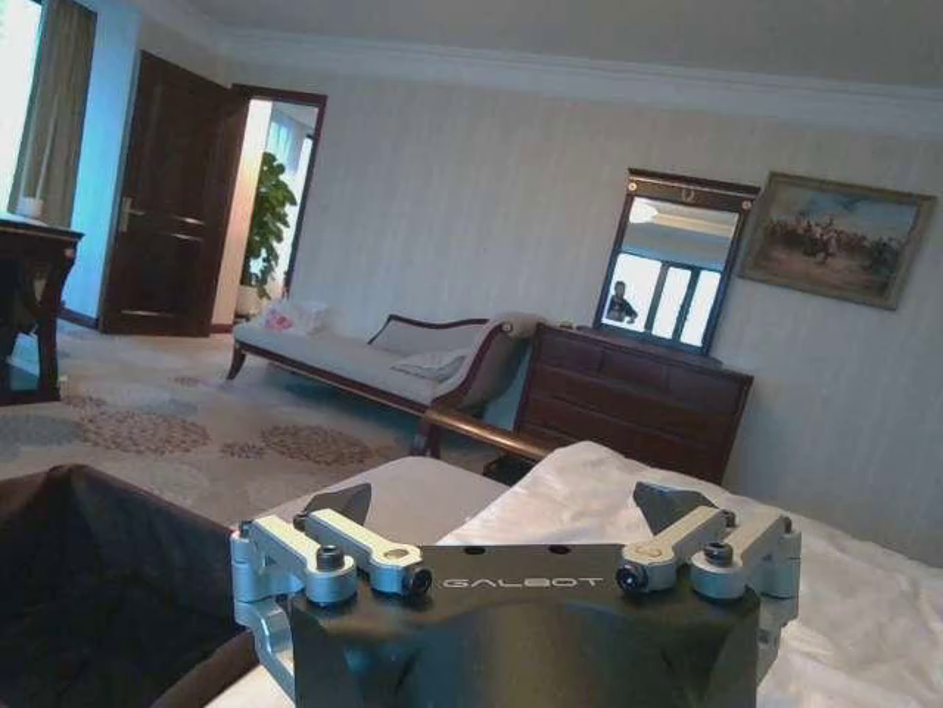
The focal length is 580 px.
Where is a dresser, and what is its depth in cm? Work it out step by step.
Location: (663, 406)
Edges: (527, 378), (736, 425)
Size in pixels = √((736 - 527)² + (425 - 378)²) = 214 px
Actual size ≈ 149.0 cm
Distance from the camera = focal length · actual size / size in pixels = 580 · 149.0 / 214 = 403.8 cm
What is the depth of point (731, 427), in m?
3.881
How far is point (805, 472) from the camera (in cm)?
437.6
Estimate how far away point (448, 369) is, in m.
4.453
